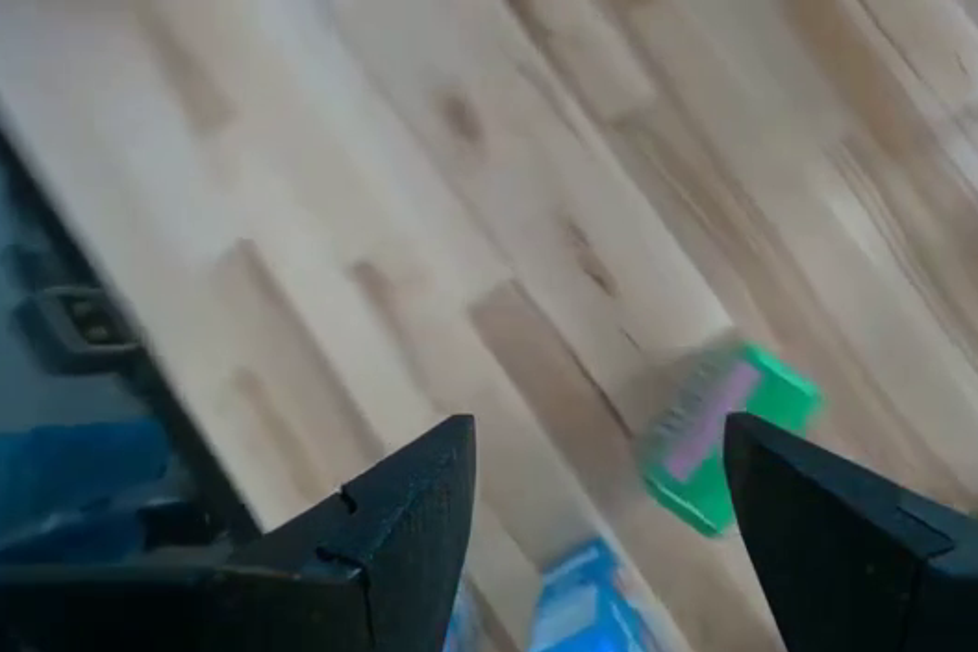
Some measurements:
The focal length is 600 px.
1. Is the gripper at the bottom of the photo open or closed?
The gripper is open.
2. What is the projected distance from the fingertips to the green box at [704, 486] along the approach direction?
10.6 centimeters
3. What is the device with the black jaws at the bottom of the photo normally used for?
Grasping and holding objects.
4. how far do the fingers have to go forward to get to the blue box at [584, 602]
11.9 centimeters
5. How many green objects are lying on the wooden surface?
There is one green object on the wooden surface.
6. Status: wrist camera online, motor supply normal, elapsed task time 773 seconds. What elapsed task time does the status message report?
The reported elapsed task time is 773 seconds.
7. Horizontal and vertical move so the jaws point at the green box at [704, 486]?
5.1 centimeters right / 8.5 centimeters down
